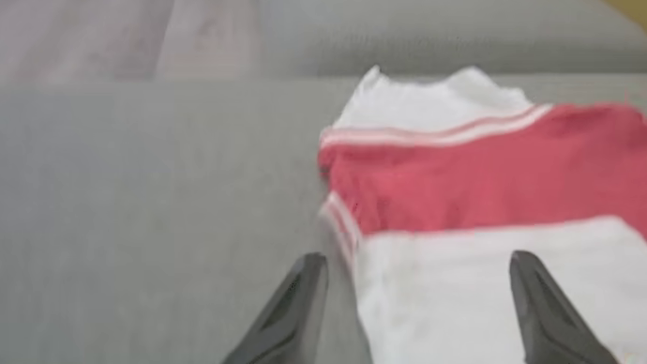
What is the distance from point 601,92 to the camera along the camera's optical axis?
362mm

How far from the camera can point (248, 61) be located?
50.70 inches

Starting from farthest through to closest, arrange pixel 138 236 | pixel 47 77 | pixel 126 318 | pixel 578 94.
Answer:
pixel 47 77 → pixel 578 94 → pixel 138 236 → pixel 126 318

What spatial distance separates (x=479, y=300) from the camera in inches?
6.51

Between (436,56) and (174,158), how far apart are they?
0.400 metres

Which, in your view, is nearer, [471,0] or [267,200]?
[267,200]

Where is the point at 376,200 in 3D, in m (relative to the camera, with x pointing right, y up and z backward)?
(0.025, -0.009, -0.216)

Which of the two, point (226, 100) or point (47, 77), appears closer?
point (226, 100)

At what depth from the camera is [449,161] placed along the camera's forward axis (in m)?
0.245

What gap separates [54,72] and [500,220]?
122.4 cm

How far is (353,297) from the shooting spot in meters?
0.174

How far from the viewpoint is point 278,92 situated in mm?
327

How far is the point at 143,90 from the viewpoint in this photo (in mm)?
327

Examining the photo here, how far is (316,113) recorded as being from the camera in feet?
0.973

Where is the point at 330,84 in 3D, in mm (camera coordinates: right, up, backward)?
(6, 68, -337)

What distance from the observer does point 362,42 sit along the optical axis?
55.6 centimetres

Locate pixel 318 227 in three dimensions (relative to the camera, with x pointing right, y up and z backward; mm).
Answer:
(-2, -20, -206)

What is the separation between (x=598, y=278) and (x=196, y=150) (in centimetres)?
20.8

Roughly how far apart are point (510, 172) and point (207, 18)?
1454mm

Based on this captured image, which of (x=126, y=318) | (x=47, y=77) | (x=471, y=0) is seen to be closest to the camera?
(x=126, y=318)

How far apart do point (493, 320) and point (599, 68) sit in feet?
1.921

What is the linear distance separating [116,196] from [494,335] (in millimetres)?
176

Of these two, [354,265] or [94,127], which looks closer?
[354,265]
